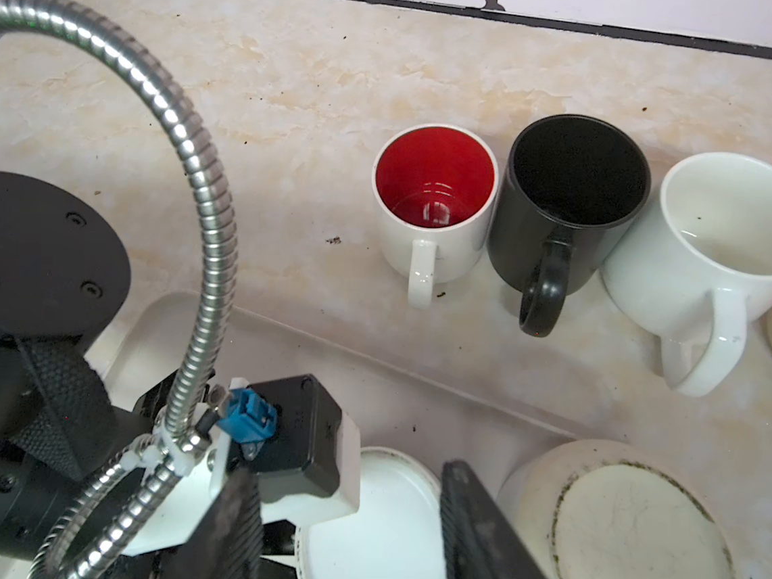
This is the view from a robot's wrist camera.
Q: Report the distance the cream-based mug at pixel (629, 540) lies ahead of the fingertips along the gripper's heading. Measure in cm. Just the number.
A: 4.8
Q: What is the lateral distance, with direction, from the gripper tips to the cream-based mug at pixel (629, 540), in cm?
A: right 11.7
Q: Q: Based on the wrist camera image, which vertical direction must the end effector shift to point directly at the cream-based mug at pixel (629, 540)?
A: down
